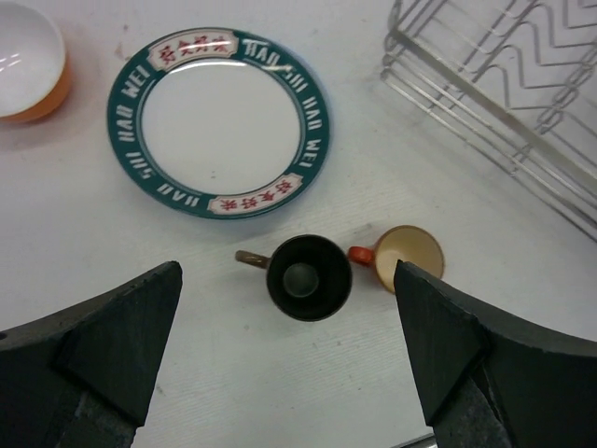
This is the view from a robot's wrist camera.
- For a vector drawn from the orange mug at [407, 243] to the brown handle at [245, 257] in image coordinates, does its horizontal component point right or left?
= left
- Turning the camera which way, right or left, would fail to move the orange mug toward the centre of the frame?
= left
